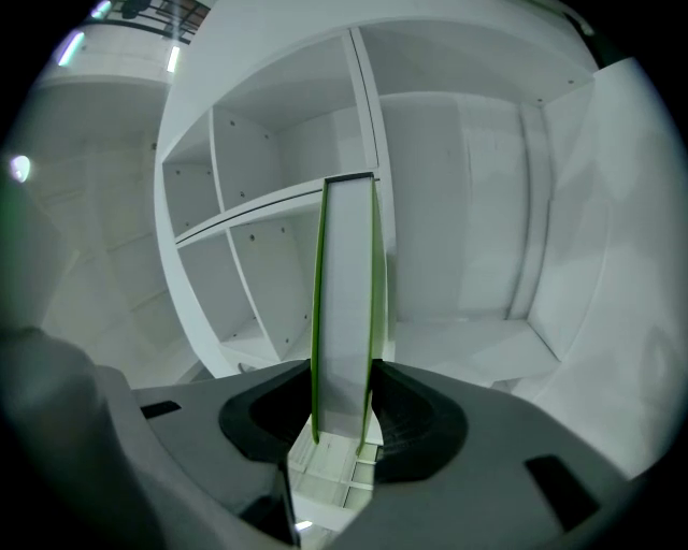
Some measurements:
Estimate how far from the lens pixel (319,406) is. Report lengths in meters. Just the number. 0.083
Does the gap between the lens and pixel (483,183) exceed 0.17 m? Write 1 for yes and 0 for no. 1
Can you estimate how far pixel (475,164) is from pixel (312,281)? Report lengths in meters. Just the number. 0.610
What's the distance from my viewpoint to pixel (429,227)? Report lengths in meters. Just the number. 0.408
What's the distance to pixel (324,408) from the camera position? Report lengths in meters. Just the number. 0.082
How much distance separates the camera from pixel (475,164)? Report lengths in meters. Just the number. 0.310
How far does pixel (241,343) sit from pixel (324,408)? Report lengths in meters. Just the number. 0.586
